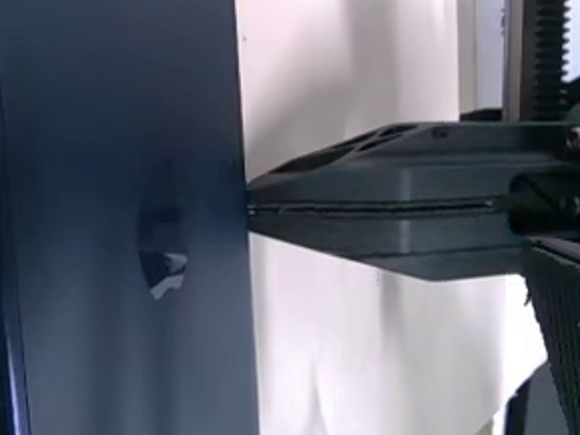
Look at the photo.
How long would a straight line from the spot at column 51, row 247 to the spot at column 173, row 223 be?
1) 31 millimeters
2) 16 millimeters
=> 1
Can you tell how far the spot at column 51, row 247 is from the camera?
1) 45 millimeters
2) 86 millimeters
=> 2
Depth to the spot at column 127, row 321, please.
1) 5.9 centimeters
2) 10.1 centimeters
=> 2
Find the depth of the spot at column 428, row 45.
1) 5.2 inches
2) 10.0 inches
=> 2
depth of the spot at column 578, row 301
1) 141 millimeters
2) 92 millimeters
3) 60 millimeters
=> 2
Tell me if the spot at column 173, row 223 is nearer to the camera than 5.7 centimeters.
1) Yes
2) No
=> 2
